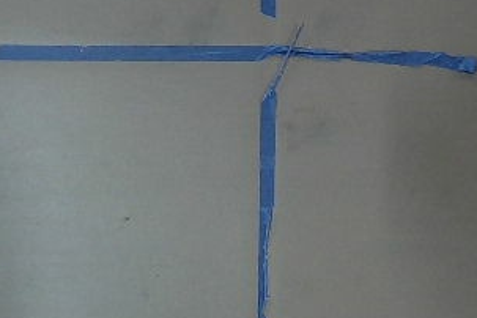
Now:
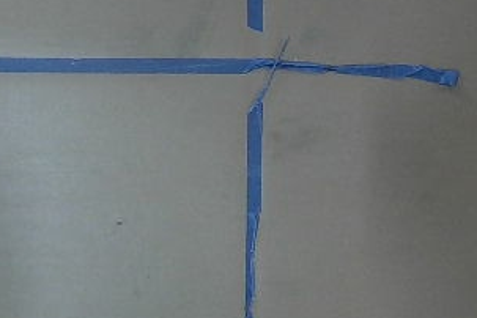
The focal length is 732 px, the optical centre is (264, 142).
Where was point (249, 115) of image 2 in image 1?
[262, 104]
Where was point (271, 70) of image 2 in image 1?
[284, 57]
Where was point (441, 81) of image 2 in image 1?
[460, 68]
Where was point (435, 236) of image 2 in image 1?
[456, 232]
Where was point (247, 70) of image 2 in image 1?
[260, 57]
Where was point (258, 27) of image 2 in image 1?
[271, 13]
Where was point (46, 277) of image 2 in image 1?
[50, 276]
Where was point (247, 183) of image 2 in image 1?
[260, 176]
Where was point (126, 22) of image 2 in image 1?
[136, 9]
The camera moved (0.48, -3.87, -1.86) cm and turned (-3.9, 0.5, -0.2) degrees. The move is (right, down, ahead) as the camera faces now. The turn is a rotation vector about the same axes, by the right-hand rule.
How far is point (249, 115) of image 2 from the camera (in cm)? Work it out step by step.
In image 1: (262, 104)
Lens distortion: small
Corrected for the turn = (262, 104) rotated by (3.9, -0.5, 0.2) degrees = (256, 54)
Shift in y = 54 - 115 = -61 px
Pixels from centre = 54 - 142 = -88 px
Depth = (focal length * move down - pixels from centre * move ahead) / shift = (732 * (-3.87) - (-88) * (-1.86)) / (-61) = (-2832.84 - 163.68) / (-61) = -2996.52 / (-61) = 49.1 cm
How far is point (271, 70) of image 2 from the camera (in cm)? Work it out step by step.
In image 1: (284, 57)
Lens distortion: small
Corrected for the turn = (284, 57) rotated by (3.9, -0.5, 0.2) degrees = (278, 6)
Shift in y = 6 - 70 = -64 px
Pixels from centre = 6 - 142 = -136 px
Depth = (focal length * move down - pixels from centre * move ahead) / shift = (732 * (-3.87) - (-136) * (-1.86)) / (-64) = (-2832.84 - 252.96) / (-64) = -3085.8 / (-64) = 48.2 cm
